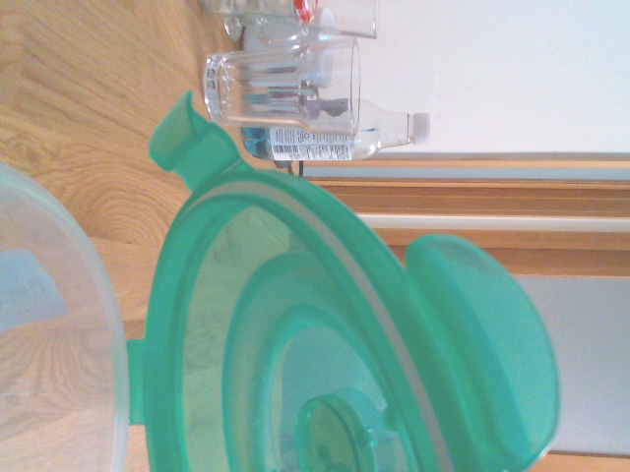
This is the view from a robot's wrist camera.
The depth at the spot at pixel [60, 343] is 33.4cm.
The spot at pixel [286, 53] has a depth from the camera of 57.1cm.
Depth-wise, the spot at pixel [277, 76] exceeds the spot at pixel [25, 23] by 25.9cm.
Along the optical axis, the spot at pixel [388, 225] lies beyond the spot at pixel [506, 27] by 175.9cm.
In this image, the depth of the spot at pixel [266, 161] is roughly 81.4cm.
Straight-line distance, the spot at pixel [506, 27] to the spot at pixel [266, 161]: 45.7cm.
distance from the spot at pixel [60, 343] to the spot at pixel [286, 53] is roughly 35.0cm
